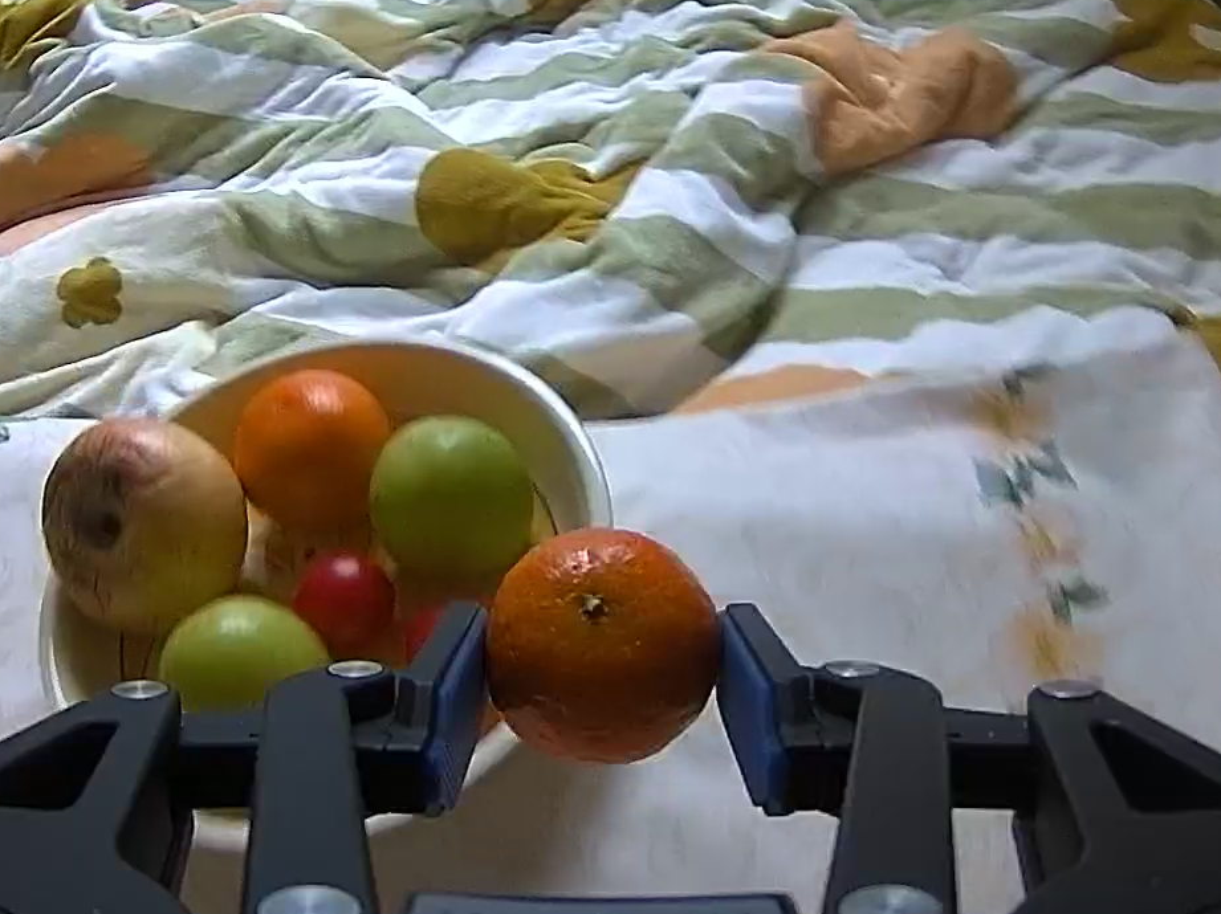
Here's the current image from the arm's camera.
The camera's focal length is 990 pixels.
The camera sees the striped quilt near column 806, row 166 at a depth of 73.6 cm.
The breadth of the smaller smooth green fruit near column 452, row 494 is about 5.2 cm.
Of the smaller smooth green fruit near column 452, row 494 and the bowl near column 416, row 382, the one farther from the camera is the bowl.
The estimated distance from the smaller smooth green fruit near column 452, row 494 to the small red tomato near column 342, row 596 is 4.6 cm.
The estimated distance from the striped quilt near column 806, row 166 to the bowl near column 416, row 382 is 47.2 cm.
